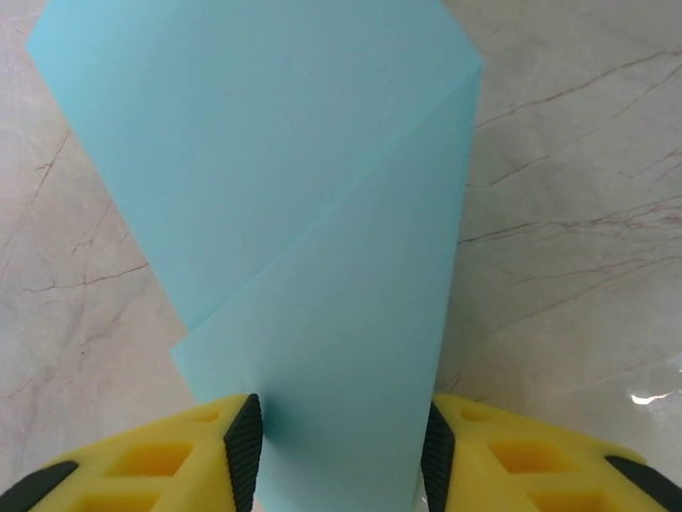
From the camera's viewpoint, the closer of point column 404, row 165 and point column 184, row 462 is point column 184, row 462.
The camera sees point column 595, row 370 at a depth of 8.2 cm.
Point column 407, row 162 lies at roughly 8.7 cm from the camera.
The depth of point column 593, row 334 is 8.2 cm.
